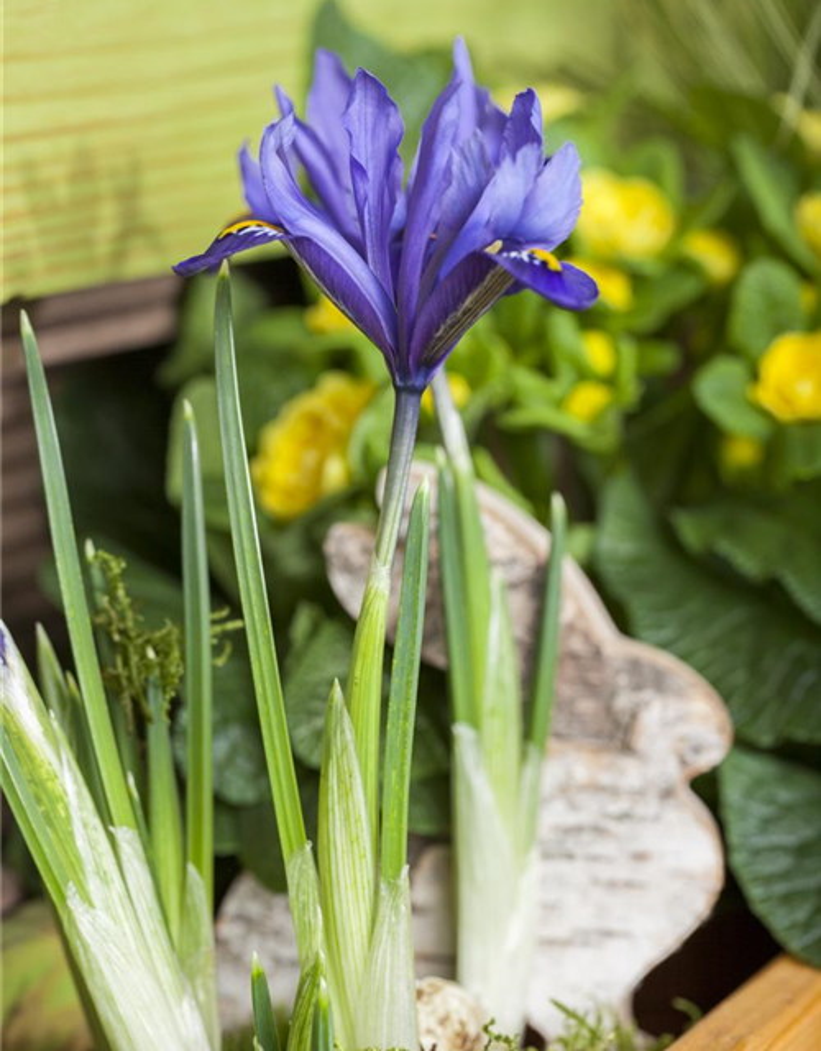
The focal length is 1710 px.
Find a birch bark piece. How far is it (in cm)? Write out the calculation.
Location: (587, 795)
Endpoints: (532, 519), (587, 1007)
Size in pixels = sqrt((587 - 532)^2 + (1007 - 519)^2) = 491 px
Real size ≈ 9.5 cm
Distance = focal length * real size / size in pixels = 1710 * 9.5 / 491 = 33.1 cm
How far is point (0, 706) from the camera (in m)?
0.264
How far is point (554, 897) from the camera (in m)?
0.335
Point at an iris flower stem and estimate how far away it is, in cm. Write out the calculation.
Location: (376, 603)
Endpoints: (373, 843), (403, 393)
Size in pixels = sqrt((403 - 373)^2 + (843 - 393)^2) = 451 px
Real size ≈ 7.0 cm
Distance = focal length * real size / size in pixels = 1710 * 7.0 / 451 = 26.5 cm
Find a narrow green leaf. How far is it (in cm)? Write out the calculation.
Location: (255, 585)
Endpoints: (225, 265), (289, 856)
Size in pixels = sqrt((289 - 225)^2 + (856 - 265)^2) = 594 px
Real size ≈ 9.3 cm
Distance = focal length * real size / size in pixels = 1710 * 9.3 / 594 = 26.8 cm
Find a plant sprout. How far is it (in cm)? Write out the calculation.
Location: (493, 738)
Endpoints: (444, 378), (508, 1028)
Size in pixels = sqrt((508 - 444)^2 + (1028 - 378)^2) = 653 px
Real size ≈ 11.9 cm
Distance = focal length * real size / size in pixels = 1710 * 11.9 / 653 = 31.2 cm
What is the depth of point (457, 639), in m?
0.310
